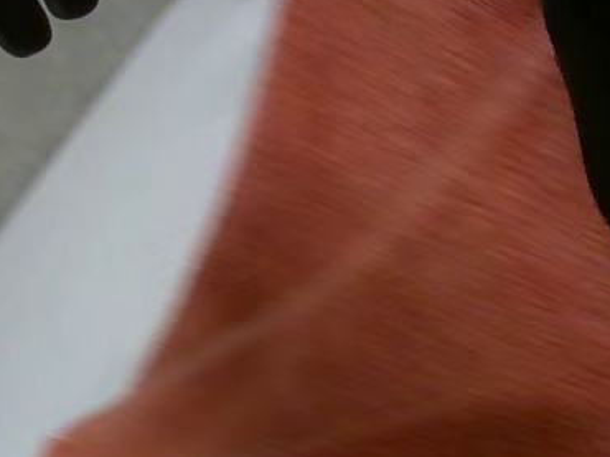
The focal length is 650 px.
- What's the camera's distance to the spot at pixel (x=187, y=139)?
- 44.2 centimetres
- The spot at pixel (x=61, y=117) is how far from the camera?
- 66.1 centimetres
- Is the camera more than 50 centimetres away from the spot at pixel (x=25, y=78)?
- Yep
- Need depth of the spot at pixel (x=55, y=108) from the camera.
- 65.8 centimetres
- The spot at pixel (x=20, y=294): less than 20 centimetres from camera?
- Nope
